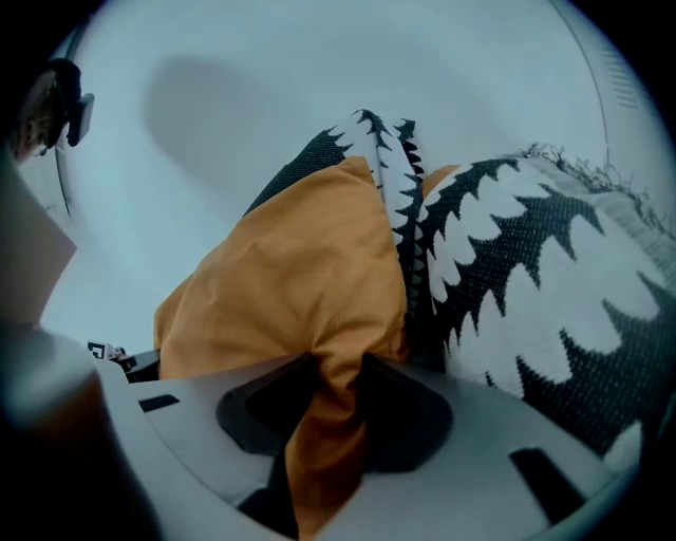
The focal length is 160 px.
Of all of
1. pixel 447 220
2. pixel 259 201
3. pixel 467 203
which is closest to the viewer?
pixel 467 203

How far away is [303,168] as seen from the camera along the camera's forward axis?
17.6cm

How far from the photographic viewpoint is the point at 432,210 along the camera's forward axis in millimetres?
123

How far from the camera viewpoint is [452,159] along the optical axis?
174mm

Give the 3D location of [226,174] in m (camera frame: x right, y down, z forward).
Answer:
(-0.214, -0.196, 0.243)

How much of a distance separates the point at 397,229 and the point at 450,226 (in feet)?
0.162

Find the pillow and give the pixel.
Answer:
(286,285)

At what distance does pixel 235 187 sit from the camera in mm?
256

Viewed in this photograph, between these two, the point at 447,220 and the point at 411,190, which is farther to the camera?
the point at 411,190

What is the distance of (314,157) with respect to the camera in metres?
0.168

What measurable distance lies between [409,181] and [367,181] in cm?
4.2

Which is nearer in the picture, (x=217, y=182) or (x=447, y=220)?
(x=447, y=220)

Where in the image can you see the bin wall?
[465,116]

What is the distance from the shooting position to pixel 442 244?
0.352 ft

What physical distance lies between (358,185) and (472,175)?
9.2 cm

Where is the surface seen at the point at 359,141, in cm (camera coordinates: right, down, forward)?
(2.5, -14.6, 14.2)

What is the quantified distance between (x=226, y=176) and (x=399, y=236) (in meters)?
0.332

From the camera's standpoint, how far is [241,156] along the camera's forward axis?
0.224m

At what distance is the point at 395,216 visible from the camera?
145 mm
